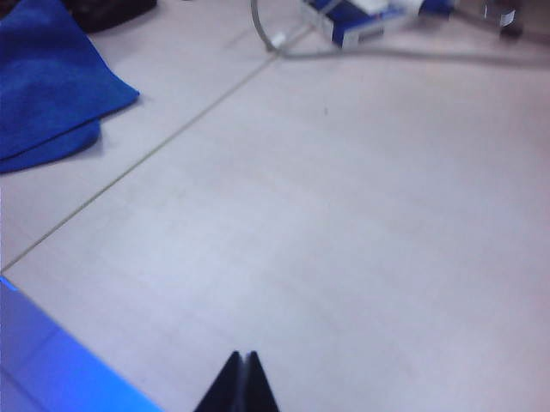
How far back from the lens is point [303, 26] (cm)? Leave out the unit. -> 50.2
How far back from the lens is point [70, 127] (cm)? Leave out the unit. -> 36.5
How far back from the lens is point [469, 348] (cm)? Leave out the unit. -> 24.4
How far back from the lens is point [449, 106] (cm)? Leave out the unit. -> 40.0
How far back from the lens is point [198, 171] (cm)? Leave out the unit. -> 34.0
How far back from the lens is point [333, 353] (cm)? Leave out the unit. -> 24.2
